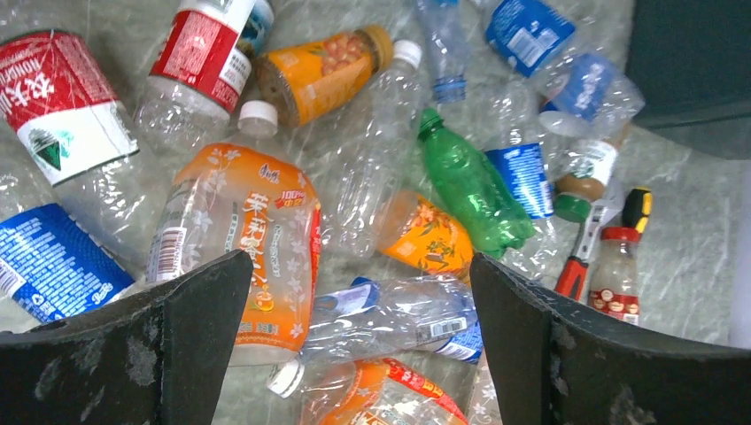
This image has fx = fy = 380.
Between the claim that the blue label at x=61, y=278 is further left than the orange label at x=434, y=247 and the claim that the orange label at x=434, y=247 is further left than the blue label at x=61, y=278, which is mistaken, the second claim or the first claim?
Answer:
the second claim
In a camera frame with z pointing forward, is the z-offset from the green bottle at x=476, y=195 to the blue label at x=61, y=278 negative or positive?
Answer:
negative
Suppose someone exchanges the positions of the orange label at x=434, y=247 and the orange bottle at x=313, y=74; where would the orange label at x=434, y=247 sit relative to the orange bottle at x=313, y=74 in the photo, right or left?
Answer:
left
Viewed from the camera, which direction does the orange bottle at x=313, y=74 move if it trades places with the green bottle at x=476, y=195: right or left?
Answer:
right
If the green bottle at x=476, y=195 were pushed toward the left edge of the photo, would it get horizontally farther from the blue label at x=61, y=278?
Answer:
no
